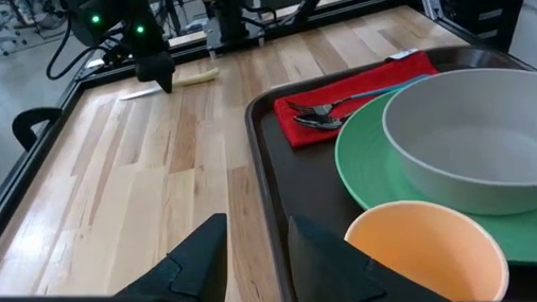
Operator: depth of the fork at <319, 110>
A: 72.0cm
B: 48.1cm
Robot: B
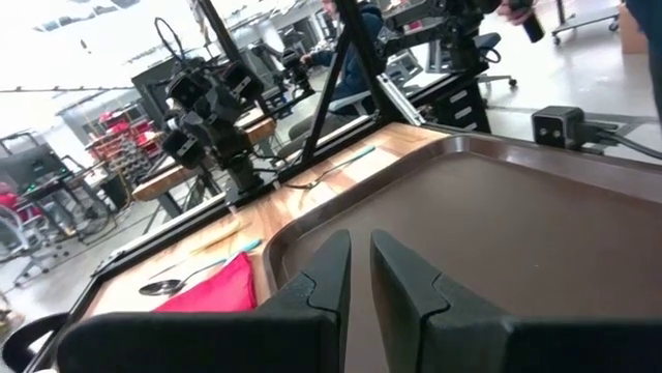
Operator: depth of the tray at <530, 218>
A: 17.6cm
B: 9.4cm
C: 32.8cm
Robot: C
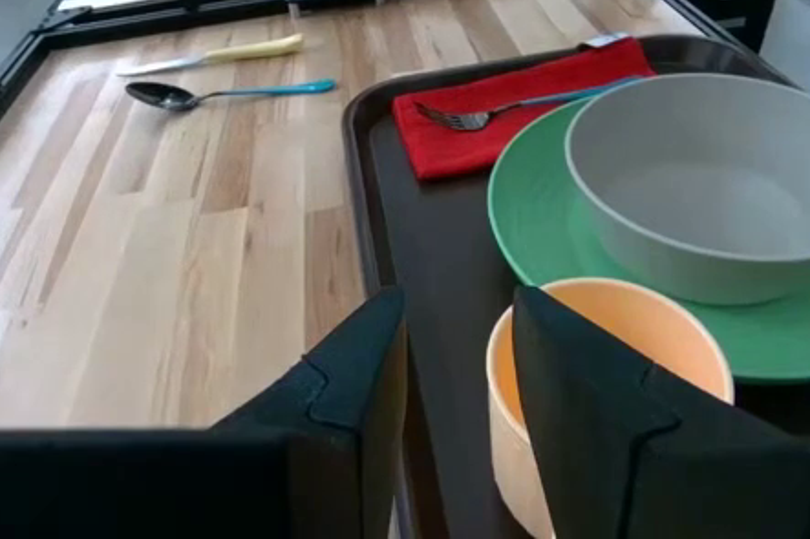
Operator: depth of the bowl at <741, 181>
A: 39.2cm
B: 18.6cm
Robot: A
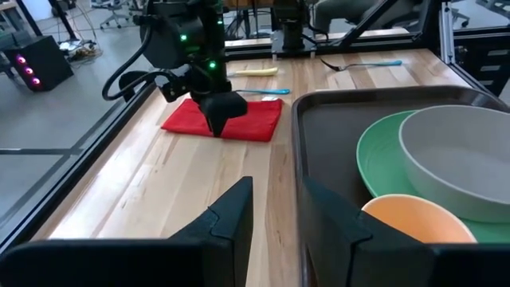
Operator: depth of the green plate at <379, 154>
A: 24.8cm
B: 37.9cm
C: 58.0cm
Robot: B
